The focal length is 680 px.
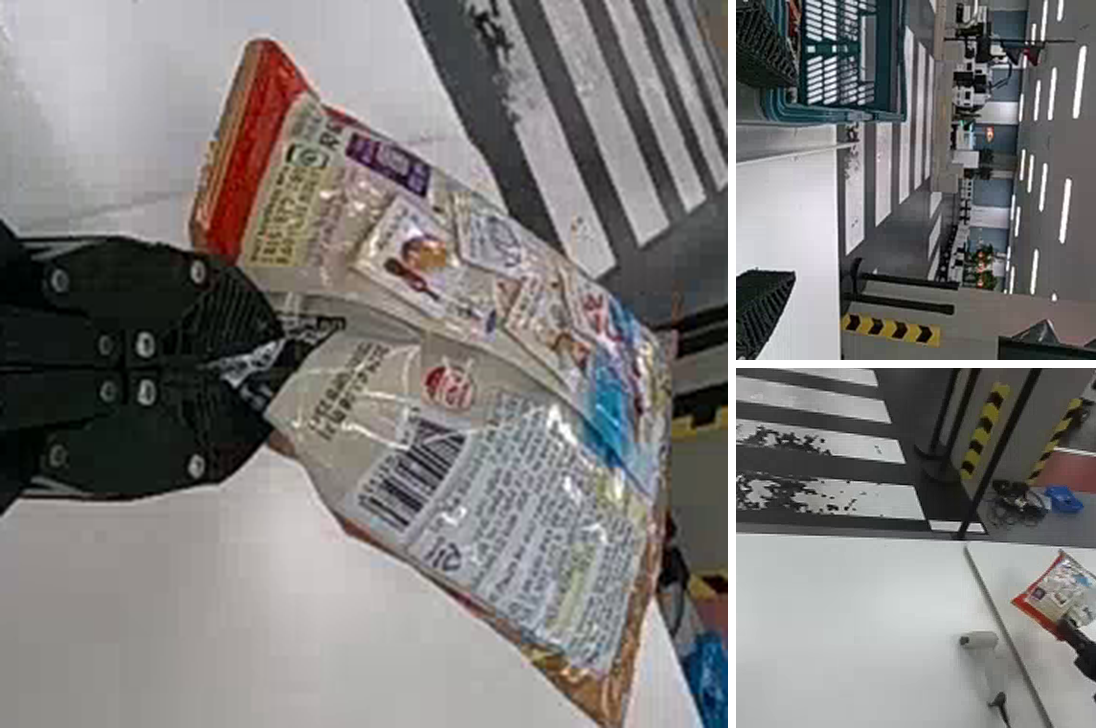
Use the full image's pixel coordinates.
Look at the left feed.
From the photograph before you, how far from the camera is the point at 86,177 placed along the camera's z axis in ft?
1.037

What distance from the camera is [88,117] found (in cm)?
31.9

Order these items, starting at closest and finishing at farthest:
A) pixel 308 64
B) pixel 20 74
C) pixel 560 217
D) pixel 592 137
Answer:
1. pixel 20 74
2. pixel 308 64
3. pixel 560 217
4. pixel 592 137

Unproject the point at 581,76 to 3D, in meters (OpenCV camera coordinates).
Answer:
(0.958, -1.275, 2.885)

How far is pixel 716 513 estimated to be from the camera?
211.3 centimetres

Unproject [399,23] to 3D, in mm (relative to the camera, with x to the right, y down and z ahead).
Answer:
(28, -257, 516)

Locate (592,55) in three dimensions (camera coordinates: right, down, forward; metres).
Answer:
(1.059, -1.456, 3.048)

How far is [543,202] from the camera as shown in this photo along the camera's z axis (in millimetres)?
2295

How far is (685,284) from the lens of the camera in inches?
126.96

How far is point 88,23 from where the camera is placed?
33.1 cm

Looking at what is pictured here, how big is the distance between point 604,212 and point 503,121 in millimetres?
685

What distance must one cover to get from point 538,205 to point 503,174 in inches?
8.03

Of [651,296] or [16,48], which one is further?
[651,296]

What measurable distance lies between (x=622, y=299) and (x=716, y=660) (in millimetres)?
1364

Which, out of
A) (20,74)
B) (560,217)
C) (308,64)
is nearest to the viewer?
(20,74)

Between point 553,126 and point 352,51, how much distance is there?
7.533ft

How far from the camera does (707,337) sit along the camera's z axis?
77.80 inches

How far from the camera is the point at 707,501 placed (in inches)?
83.55

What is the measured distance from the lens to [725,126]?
195.80 inches

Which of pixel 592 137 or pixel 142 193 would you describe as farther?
pixel 592 137

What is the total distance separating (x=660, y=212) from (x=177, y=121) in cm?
330.8

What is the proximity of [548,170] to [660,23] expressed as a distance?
2732 millimetres

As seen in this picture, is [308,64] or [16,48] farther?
[308,64]
